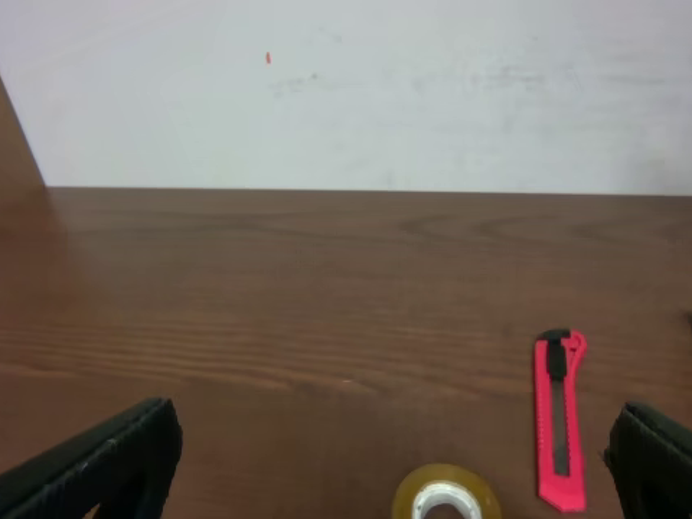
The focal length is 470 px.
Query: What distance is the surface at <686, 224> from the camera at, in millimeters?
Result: roughly 484 mm
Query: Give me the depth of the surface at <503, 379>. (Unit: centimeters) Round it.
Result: roughly 32 cm
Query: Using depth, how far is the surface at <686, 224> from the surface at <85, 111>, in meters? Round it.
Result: roughly 0.73 m
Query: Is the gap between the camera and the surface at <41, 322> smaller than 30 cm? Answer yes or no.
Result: no
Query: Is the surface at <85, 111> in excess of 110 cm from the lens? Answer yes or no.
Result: no
